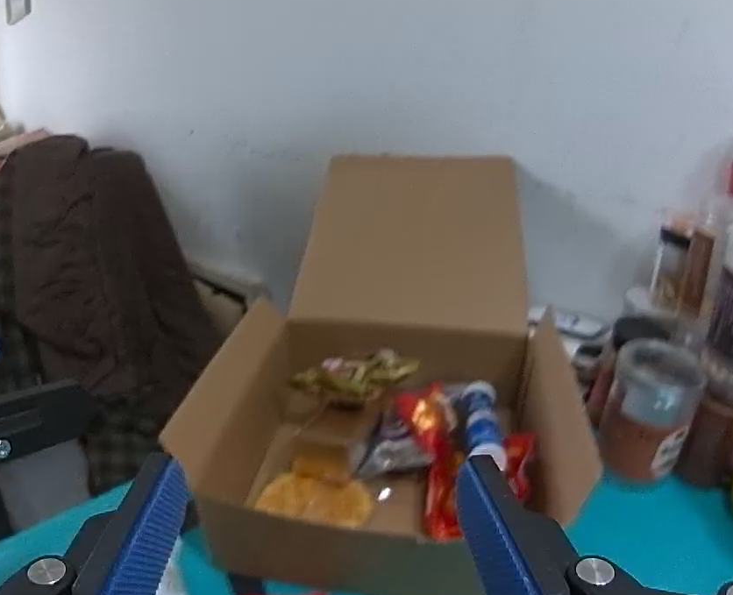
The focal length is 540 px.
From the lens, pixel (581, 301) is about 62.8 cm away.
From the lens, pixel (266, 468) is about 44.8 cm away.
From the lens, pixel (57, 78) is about 142.4 cm away.
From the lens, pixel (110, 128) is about 126.5 cm away.
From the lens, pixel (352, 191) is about 61.6 cm away.
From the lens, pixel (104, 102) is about 124.5 cm away.
